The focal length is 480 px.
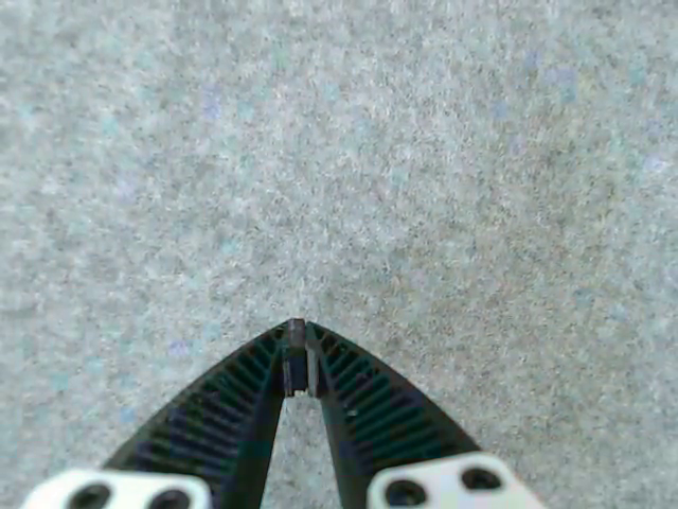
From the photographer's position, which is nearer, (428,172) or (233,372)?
(233,372)

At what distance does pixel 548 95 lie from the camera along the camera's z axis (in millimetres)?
163

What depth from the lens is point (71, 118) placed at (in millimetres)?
144

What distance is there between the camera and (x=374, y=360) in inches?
4.34

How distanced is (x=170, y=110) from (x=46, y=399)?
9.4cm

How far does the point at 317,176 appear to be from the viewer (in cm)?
15.4

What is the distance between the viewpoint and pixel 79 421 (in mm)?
145

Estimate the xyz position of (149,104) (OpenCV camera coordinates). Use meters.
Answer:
(-0.054, -0.044, 0.147)

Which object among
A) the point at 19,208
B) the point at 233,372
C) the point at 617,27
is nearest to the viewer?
the point at 233,372

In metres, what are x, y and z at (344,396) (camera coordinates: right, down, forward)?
(0.003, 0.030, 0.099)

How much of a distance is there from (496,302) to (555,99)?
0.071 m

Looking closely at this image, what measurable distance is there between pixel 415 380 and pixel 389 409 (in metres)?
0.068

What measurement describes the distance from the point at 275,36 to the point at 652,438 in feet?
0.609

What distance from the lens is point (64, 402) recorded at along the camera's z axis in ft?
0.475

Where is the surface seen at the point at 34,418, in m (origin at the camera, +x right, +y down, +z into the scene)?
(-0.087, 0.050, 0.144)

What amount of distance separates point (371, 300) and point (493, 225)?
0.158 ft

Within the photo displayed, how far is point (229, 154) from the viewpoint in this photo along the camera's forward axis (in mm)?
150

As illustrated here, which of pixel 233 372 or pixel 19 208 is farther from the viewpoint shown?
pixel 19 208

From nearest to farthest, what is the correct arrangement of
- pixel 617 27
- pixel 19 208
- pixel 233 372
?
pixel 233 372 → pixel 19 208 → pixel 617 27

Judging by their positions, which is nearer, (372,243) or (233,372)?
(233,372)

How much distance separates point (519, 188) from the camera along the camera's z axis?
0.162 metres

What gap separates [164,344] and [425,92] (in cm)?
11.4

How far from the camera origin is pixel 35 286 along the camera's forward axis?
5.66 inches
